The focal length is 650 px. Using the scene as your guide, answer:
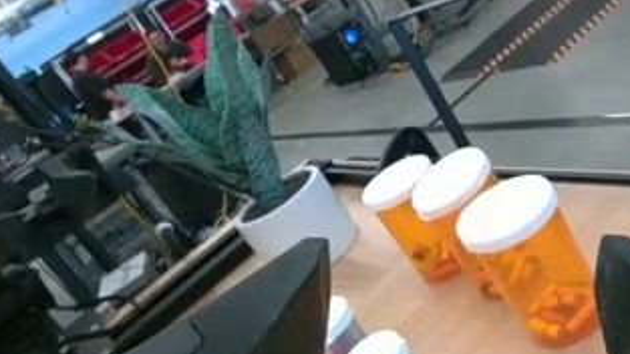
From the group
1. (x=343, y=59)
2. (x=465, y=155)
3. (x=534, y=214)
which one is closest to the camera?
(x=534, y=214)

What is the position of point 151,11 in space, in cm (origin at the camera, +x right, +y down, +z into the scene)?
(-103.4, -107.5, 433.8)

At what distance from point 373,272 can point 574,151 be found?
183.3 cm

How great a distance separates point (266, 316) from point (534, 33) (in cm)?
340.5

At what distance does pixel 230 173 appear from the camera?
627 millimetres

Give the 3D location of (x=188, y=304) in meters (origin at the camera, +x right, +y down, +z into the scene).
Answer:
(-0.134, 0.138, 0.735)

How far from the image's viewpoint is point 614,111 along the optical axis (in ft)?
7.078

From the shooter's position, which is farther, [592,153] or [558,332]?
[592,153]

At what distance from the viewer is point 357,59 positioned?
168.21 inches

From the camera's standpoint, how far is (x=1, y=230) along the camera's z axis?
549 millimetres

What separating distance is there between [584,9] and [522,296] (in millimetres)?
3199

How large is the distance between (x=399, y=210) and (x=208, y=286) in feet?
1.340

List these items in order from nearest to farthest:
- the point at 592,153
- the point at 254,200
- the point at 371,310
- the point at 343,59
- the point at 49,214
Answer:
the point at 371,310 < the point at 49,214 < the point at 254,200 < the point at 592,153 < the point at 343,59

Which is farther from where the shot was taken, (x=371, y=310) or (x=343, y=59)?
(x=343, y=59)

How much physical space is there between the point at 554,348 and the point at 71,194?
439mm

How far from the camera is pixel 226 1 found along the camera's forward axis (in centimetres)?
435.7

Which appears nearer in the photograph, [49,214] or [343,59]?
[49,214]

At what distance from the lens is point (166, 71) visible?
4.369m

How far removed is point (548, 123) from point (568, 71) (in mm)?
446

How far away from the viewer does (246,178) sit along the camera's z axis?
2.063ft

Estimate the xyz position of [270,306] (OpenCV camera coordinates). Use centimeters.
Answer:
(-0.5, 1.5, 8.0)

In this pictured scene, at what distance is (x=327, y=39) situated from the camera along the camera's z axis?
4.281 meters

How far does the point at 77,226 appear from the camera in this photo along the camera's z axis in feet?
1.915
